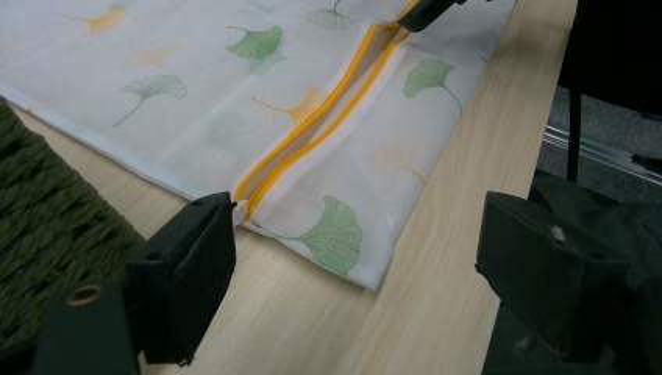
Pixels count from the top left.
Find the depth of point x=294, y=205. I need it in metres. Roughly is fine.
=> The camera is 0.21 metres from point x=294, y=205.
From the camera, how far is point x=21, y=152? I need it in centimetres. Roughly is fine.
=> 10 centimetres from the camera.
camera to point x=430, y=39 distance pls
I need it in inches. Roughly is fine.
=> It's 13 inches away.
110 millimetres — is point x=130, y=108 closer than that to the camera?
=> No.
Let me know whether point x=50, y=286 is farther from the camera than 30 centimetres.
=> No.
